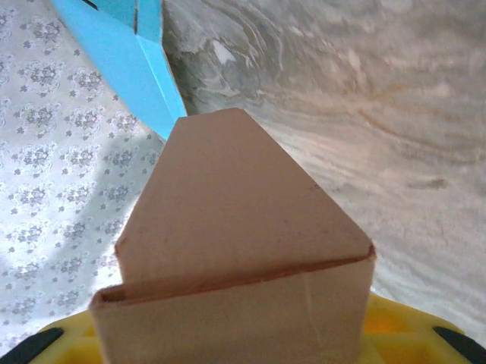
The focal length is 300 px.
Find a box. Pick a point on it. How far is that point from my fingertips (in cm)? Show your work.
Where the fingertips would meet: pixel (247, 294), depth ~ 9.3 cm
Box: pixel (235, 227), depth ~ 5.7 cm
Forward = object depth - fingertip depth = 5.7 - 9.3 = -3.6 cm
Right of the fingertips ~ -0.3 cm
Down from the fingertips ~ -2.7 cm
Straight-line distance = sqrt(forward**2 + right**2 + down**2) = sqrt((-3.6)**2 + (-0.3)**2 + (-2.7)**2) = 4.5 cm
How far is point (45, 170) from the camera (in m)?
0.645
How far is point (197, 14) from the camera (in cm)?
18.8
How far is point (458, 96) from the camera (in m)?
0.102
